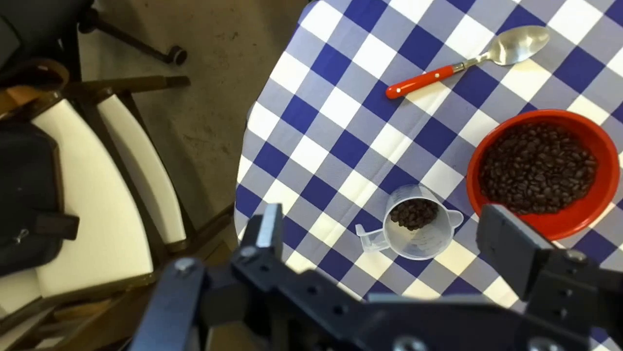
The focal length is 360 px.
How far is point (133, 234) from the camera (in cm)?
85.0
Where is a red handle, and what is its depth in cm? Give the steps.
Position in the image: (418, 82)
Edge pixels: (386, 94), (452, 70)
Apparent size = √((452 - 386)² + (94 - 70)²) = 70 px
Physical size ≈ 8.8 cm
Depth = focal length × physical size / apparent size = 360 × 8.8 / 70 = 45.3 cm
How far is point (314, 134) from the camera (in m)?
0.524
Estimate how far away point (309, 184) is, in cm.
54.4
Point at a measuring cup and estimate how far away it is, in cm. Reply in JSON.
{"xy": [418, 244], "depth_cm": 48.8}
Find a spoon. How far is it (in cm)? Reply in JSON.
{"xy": [520, 42], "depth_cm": 44.2}
